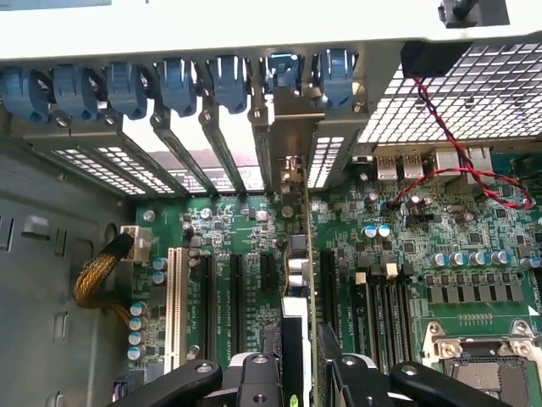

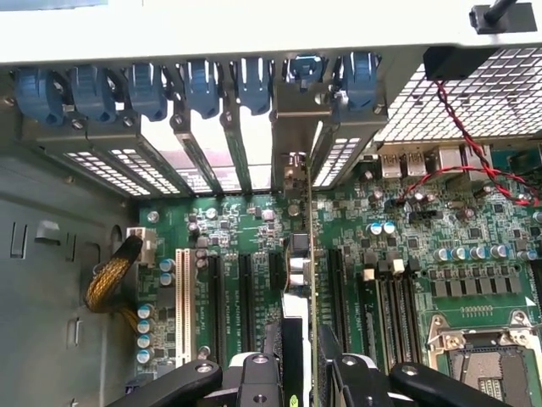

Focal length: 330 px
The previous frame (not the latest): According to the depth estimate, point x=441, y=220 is 9.1 inches from the camera.
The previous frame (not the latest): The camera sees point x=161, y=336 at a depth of 8.7 inches.
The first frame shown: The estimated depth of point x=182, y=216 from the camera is 9.4 inches.
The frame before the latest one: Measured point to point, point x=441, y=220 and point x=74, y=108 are 8.9 inches apart.
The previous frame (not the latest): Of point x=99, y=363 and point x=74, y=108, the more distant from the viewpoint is point x=99, y=363.
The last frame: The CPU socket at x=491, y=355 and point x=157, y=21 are 10.5 inches apart.
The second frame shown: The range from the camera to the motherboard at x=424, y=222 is 9.3 inches.
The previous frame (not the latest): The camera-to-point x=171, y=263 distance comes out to 8.7 inches.
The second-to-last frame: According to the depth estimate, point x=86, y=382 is 7.4 inches from the camera.
